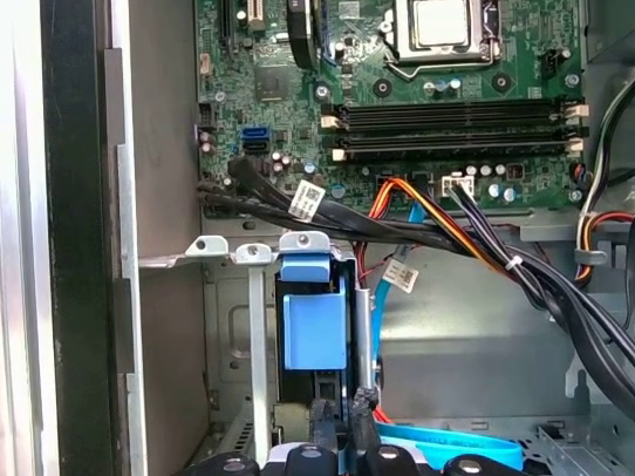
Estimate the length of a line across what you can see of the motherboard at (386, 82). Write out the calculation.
True size ≈ 24.3 cm
Edges: (199, 82), (581, 82)
Apparent size = 581 - 199 = 382 px
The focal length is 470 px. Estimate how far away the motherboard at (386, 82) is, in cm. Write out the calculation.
Depth = focal length · true size / apparent size = 470 · 24.3 / 382 = 29.9 cm
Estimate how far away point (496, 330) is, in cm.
31.2
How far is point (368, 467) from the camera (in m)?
0.110
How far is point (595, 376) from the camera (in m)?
0.195
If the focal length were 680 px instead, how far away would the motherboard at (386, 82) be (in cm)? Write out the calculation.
Depth = focal length · true size / apparent size = 680 · 24.3 / 382 = 43.3 cm
